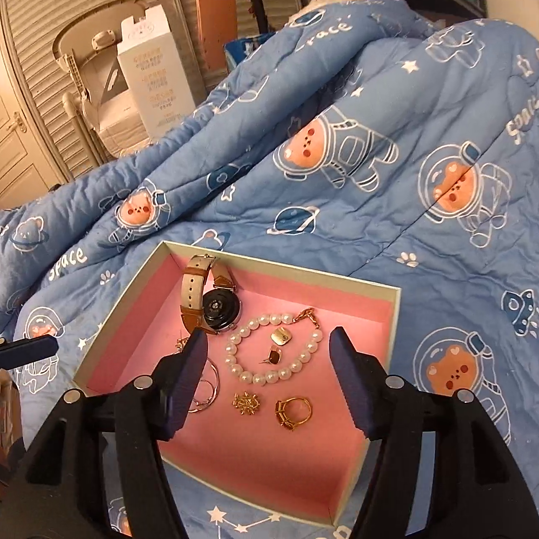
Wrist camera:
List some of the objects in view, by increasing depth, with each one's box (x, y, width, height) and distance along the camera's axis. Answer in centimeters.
- pink jewelry box: [74, 242, 326, 284], 14.5 cm
- gold ring: [275, 397, 37, 34], 15.2 cm
- gold square earring: [271, 327, 21, 19], 19.4 cm
- brown leather watch: [181, 254, 60, 80], 20.9 cm

